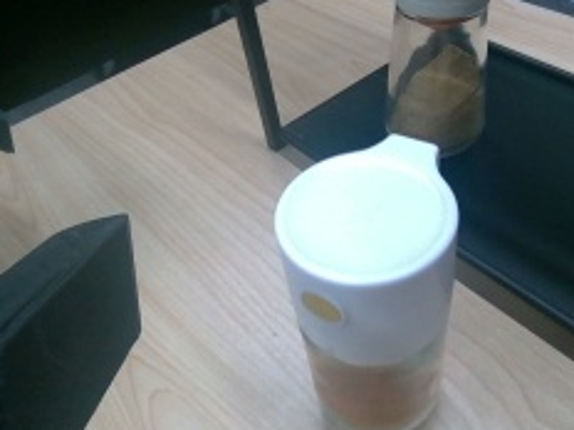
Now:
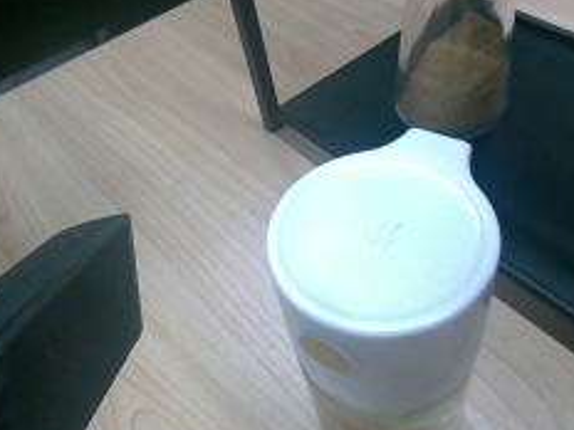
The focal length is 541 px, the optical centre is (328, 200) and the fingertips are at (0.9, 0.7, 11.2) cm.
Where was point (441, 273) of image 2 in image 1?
[412, 239]
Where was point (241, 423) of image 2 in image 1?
[247, 400]
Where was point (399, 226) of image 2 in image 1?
[379, 206]
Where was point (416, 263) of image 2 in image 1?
[393, 231]
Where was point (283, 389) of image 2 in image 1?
[285, 371]
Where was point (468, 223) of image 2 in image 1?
[434, 204]
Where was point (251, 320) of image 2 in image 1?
[255, 312]
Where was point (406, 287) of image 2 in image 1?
[385, 249]
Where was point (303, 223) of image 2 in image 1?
[304, 200]
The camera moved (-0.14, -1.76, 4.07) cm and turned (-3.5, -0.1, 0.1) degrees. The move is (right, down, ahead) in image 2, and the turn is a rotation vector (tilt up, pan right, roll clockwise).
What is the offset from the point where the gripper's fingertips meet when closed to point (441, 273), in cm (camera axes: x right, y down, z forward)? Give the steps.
In image 1: (412, 239)
Lens distortion: small
Corrected for the turn = (412, 239) rotated by (3.5, 0.1, -0.1) degrees = (413, 206)
Parallax in y = 206 − 273 = -67 px
Pixels from centre = 206 − 200 = 6 px
Depth = (focal length × move down − pixels from centre × move ahead) / parallax = (541 × (-1.76) − 6 × 4.07) / (-67) = (-952.16 − 24.42) / (-67) = -976.58 / (-67) = 14.6 cm
Right of the camera = (x − centre x) × depth / focal length = (441 − 328) × 14.6 / 541 = 3.0 cm
Down from the camera = (y − centre y) × depth / focal length = (273 − 200) × 14.6 / 541 = 2.0 cm
From the fingertips = (right, down, depth) − fingertips = (3.0, 2.0, 14.6) − (0.9, 0.7, 11.2) = (2.1, 1.3, 3.4) cm
Between the fingers? no
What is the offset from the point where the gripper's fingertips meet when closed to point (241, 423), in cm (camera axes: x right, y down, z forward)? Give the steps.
In image 1: (247, 400)
Lens distortion: small
Corrected for the turn = (247, 400) rotated by (3.5, 0.1, -0.1) degrees = (250, 363)
Parallax in y = 363 − 423 = -60 px
Pixels from centre = 363 − 200 = 163 px
Depth = (focal length × move down − pixels from centre × move ahead) / parallax = (541 × (-1.76) − 163 × 4.07) / (-60) = (-952.16 − 663.41) / (-60) = -1615.57 / (-60) = 26.9 cm
Right of the camera = (x − centre x) × depth / focal length = (241 − 328) × 26.9 / 541 = -4.3 cm
Down from the camera = (y − centre y) × depth / focal length = (423 − 200) × 26.9 / 541 = 11.1 cm
From the fingertips = (right, down, depth) − fingertips = (-4.3, 11.1, 26.9) − (0.9, 0.7, 11.2) = (-5.2, 10.4, 15.7) cm
Between the fingers? no
